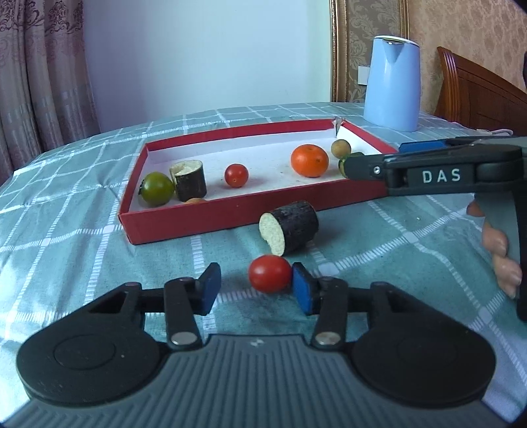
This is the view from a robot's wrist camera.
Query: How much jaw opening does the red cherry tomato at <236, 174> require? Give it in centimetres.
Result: Roughly 2.6 cm.
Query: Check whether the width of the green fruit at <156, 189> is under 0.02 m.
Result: no
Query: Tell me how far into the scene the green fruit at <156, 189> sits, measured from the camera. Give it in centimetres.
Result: The depth is 23.7 cm.
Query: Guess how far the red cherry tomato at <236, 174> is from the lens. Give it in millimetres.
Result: Its depth is about 262 mm.
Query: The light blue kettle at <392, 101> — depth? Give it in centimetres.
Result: Its depth is about 47.8 cm.
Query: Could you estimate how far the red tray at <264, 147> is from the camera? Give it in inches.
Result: 14.5 in.
